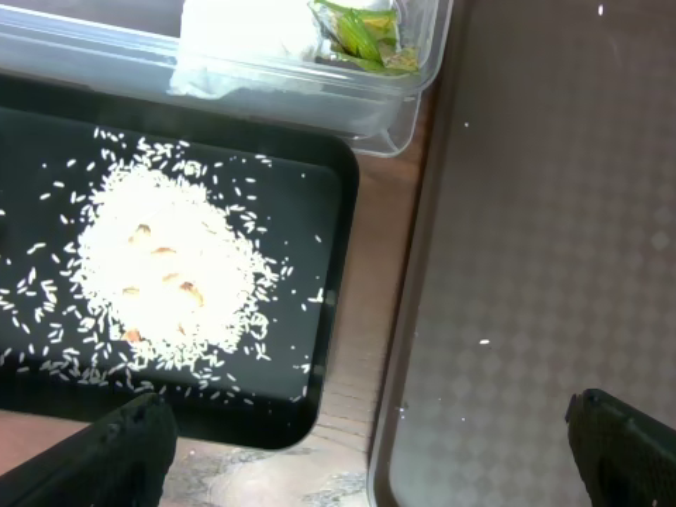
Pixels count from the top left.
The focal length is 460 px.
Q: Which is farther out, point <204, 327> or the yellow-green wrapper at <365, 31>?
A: point <204, 327>
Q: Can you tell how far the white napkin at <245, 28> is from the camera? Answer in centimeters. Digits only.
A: 30.6
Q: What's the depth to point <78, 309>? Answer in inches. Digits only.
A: 12.1
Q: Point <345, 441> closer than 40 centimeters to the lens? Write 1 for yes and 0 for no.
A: 1
